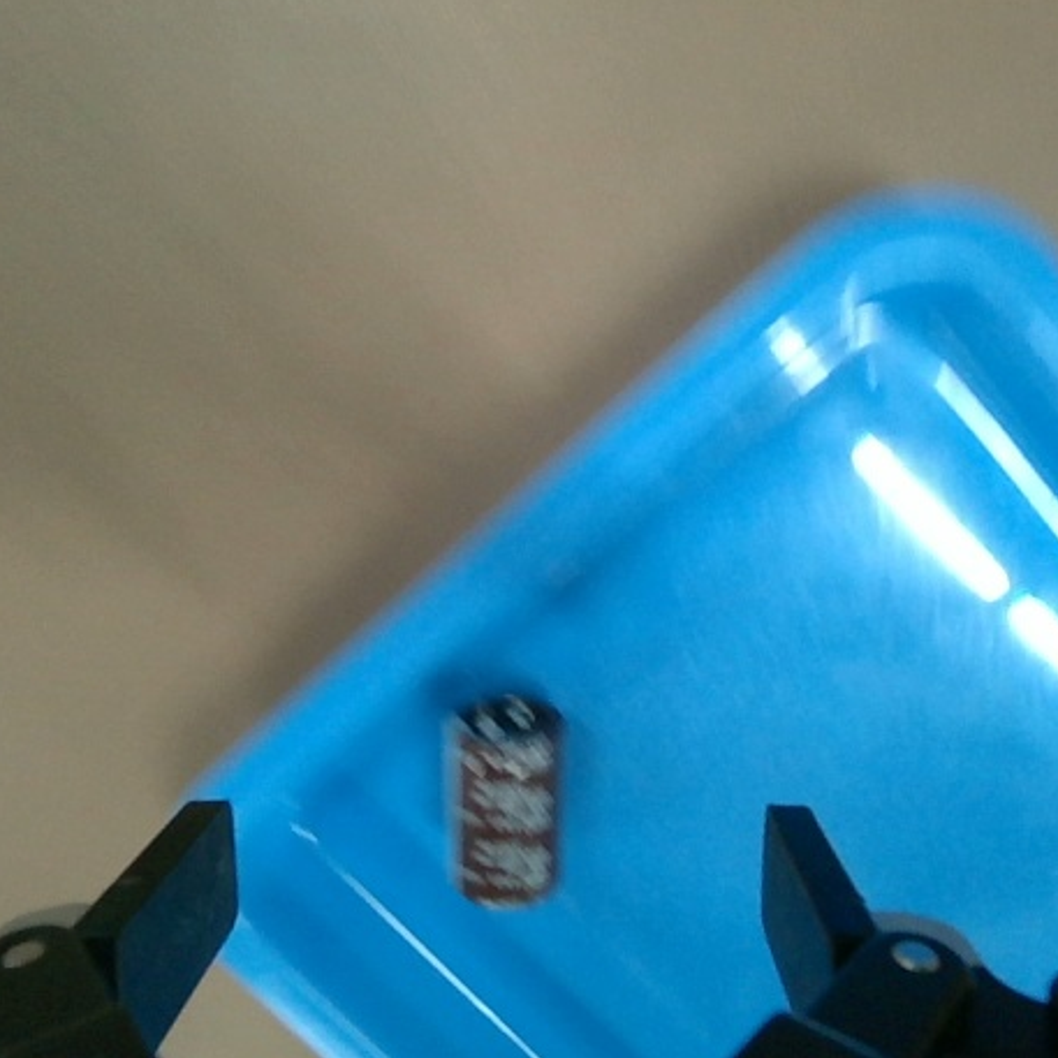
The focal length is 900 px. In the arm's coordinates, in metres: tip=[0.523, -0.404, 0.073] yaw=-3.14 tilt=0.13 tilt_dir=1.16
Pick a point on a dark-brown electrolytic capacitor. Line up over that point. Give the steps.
Dark-brown electrolytic capacitor: at (510, 799)
Spot straight below the gripper: (523, 734)
Offset right in the image ~ -0.003 m
Offset up in the image ~ -0.013 m
Image right, in the arm's axes = (cos(yaw), sin(yaw)) = (cos(-3.14), sin(-3.14)) = (-1.000, -0.002)
Image up, in the arm's axes = (-sin(yaw), cos(yaw)) = (0.002, -1.000)
Move = offset right * image right + offset up * image up = -0.003 * (-1.000, -0.002) + (-0.013) * (0.002, -1.000) = (0.003, 0.013) m
Goal = tip + move = (0.523, -0.404) + (0.003, 0.013) = (0.526, -0.391) m
Length of the move = sqrt(0.003**2 + 0.013**2) = 0.013 m
Already lined up (within 0.02 m)? 0.013 < 0.02, so yes
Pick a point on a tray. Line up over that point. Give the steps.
Tray: at (917, 714)
Spot straight below the gripper: (523, 734)
Offset right in the image ~ 0.100 m
Offset up in the image ~ -0.005 m (measured parallel to the ground, though from here the point appears above the landing spot)
Image right, in the arm's axes = (cos(yaw), sin(yaw)) = (cos(-3.14), sin(-3.14)) = (-1.000, -0.002)
Image up, in the arm's axes = (-sin(yaw), cos(yaw)) = (0.002, -1.000)
Move = offset right * image right + offset up * image up = 0.100 * (-1.000, -0.002) + (-0.005) * (0.002, -1.000) = (-0.100, 0.005) m
Goal = tip + move = (0.523, -0.404) + (-0.100, 0.005) = (0.423, -0.399) m
Length of the move = sqrt((-0.100)**2 + 0.005**2) = 0.100 m
Already lined up (within 0.02 m)? 0.100 >= 0.02, so no
